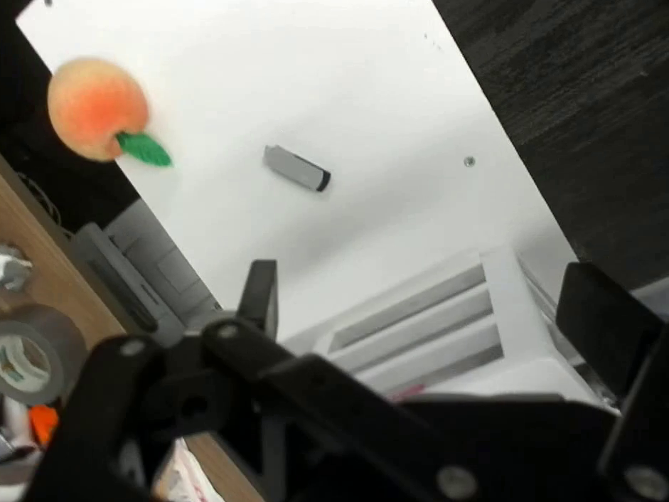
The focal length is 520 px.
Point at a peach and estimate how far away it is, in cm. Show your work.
Position in the image: (96, 99)
Opposite edges: (62, 140), (126, 71)
Size in pixels = √((126 - 62)² + (140 - 71)²) = 94 px
True size ≈ 7.3 cm
Depth = focal length · true size / size in pixels = 520 · 7.3 / 94 = 40.4 cm
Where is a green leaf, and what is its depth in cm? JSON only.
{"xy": [137, 143], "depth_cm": 42.8}
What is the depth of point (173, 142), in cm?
45.4
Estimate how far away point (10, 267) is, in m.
0.598
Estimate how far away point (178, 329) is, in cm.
116.1
